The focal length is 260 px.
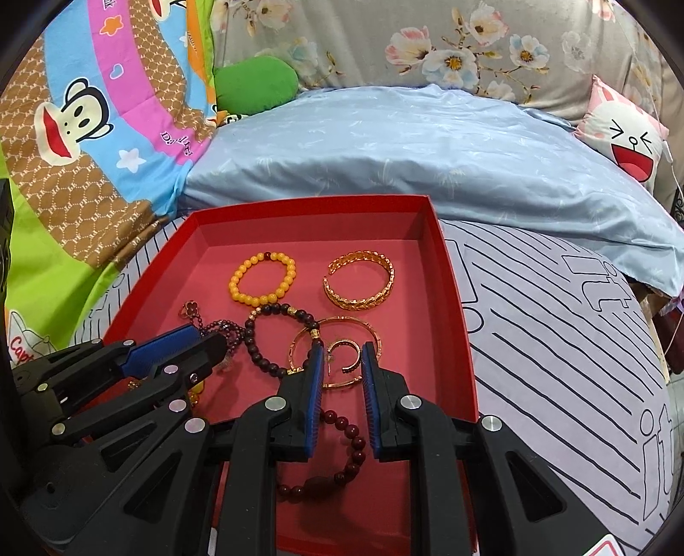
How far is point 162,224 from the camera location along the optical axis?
37.2 centimetres

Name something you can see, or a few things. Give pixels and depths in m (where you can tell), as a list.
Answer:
- red tray [452, 299]: 0.137 m
- yellow bead bracelet [263, 280]
- gold cuff [359, 282]: 0.213 m
- grey striped cushion [555, 342]: 0.150 m
- small gold hoop earring [342, 359]
- dark red bracelet [337, 461]

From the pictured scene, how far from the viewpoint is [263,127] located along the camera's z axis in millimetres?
533

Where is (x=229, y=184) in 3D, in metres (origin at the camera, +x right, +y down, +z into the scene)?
(-0.182, -0.164, 0.373)

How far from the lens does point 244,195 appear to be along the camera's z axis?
1.249 ft

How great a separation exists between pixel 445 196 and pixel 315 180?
0.588ft

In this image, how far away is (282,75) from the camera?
2.478ft

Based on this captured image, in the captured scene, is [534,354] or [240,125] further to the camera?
[240,125]

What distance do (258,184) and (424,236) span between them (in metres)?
0.272

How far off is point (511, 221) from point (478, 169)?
8.7 cm

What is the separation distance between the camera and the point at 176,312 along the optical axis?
210 mm

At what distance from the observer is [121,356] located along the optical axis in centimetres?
9.9

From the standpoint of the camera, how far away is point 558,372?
0.439ft

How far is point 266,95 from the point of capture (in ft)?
2.426

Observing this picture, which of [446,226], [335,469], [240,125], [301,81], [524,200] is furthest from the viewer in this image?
[301,81]

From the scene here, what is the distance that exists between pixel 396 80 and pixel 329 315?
1.044 m

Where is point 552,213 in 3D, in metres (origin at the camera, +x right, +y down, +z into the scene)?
(0.299, -0.107, 0.280)

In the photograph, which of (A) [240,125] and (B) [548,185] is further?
(A) [240,125]
